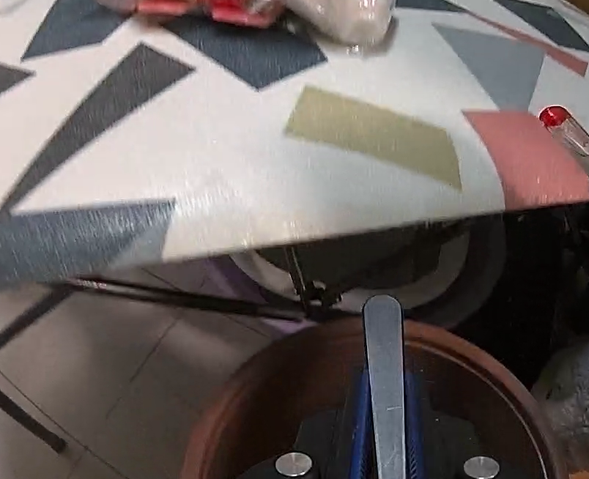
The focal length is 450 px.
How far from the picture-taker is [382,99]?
239 millimetres

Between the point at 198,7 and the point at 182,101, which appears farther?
the point at 198,7

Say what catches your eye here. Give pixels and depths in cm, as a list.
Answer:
- bin [234,420]: 28.7 cm

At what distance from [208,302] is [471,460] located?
311mm

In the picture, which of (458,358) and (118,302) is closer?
(458,358)

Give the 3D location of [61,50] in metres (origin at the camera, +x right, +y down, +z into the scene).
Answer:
(-0.168, -0.130, 0.266)

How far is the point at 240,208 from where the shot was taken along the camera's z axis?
0.18 metres

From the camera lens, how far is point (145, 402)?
611 mm

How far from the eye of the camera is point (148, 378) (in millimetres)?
635

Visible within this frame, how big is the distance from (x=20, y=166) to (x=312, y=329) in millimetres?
217

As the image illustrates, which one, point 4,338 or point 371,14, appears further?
point 4,338

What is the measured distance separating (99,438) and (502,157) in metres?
0.62

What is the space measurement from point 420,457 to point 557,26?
1.667 ft

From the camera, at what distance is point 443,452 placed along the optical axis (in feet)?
0.26

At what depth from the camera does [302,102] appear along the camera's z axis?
0.23 meters

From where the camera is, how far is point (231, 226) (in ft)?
0.58

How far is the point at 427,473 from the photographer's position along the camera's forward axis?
0.07m

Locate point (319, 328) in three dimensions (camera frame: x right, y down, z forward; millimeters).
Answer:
(17, 63, 315)
